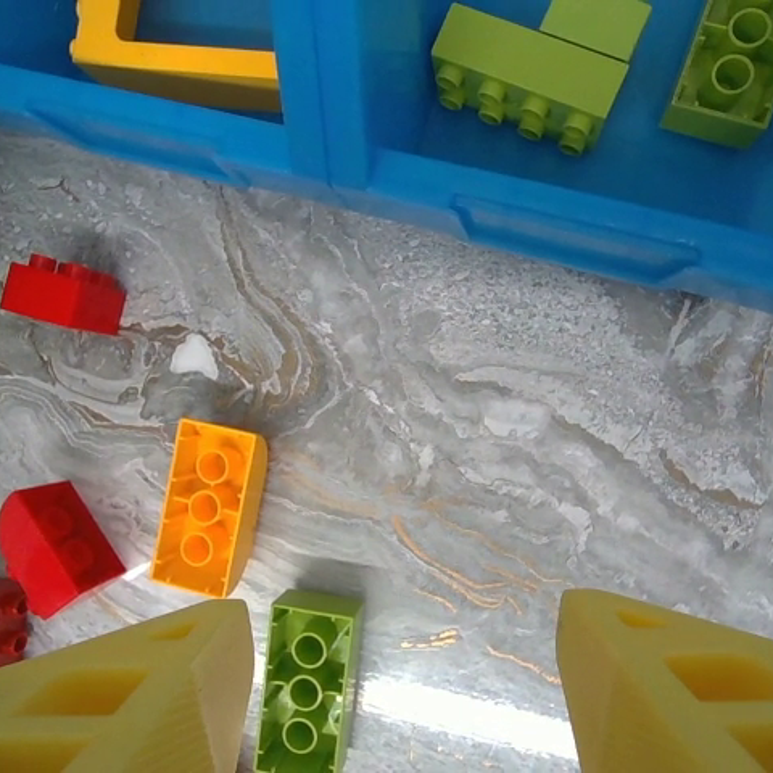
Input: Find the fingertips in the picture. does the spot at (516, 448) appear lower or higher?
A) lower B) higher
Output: B
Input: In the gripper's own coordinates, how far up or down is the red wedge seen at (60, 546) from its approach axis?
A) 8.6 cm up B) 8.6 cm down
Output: B
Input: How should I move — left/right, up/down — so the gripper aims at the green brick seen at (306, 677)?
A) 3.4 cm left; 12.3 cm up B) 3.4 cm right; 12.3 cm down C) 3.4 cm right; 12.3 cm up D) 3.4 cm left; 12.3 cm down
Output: D
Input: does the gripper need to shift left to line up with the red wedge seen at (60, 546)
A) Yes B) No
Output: A
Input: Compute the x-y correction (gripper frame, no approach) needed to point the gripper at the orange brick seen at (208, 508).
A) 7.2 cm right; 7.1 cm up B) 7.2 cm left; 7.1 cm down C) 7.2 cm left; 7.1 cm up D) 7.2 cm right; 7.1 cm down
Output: B
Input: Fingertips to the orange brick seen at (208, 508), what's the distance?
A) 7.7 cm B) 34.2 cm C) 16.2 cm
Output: C
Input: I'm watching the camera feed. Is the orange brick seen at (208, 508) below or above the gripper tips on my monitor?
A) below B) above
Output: B
